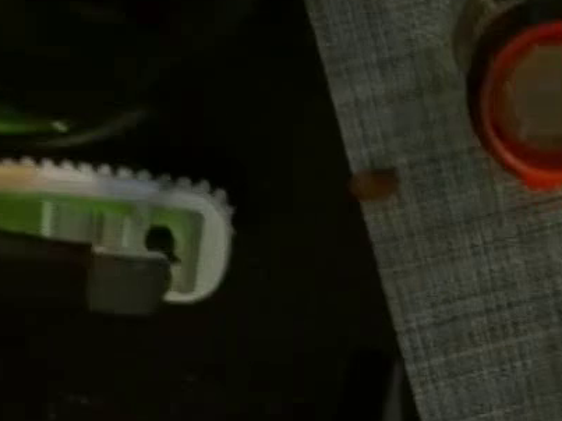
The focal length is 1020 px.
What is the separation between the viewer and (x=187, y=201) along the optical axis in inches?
13.36

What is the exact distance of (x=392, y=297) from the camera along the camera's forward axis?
37.3 centimetres

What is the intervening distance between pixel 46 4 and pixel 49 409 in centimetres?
17.3

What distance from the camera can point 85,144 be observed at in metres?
0.365

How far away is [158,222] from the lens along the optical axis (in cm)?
34.2

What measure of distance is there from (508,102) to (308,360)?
0.176m

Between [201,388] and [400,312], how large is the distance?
81 millimetres

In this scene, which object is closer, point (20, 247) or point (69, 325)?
point (20, 247)

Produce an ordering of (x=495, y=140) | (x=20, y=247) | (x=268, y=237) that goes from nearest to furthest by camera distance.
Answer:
(x=495, y=140)
(x=20, y=247)
(x=268, y=237)

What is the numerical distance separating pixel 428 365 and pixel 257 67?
0.126m

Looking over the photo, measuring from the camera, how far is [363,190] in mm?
358

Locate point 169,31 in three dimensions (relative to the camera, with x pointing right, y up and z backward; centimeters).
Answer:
(-2.7, 4.6, -28.0)

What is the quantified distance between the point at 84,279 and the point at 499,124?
0.452 ft

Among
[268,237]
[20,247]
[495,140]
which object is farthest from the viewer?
[268,237]

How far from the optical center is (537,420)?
1.255ft

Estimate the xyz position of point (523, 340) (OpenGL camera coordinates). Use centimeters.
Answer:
(9.0, -4.9, -37.3)

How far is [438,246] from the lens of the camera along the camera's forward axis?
364mm

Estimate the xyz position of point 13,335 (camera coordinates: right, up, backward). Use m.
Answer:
(-0.095, -0.046, -0.393)

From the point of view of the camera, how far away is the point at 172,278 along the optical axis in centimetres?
34.7

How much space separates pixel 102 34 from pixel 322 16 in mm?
85

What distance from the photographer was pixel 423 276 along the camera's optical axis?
1.210 feet
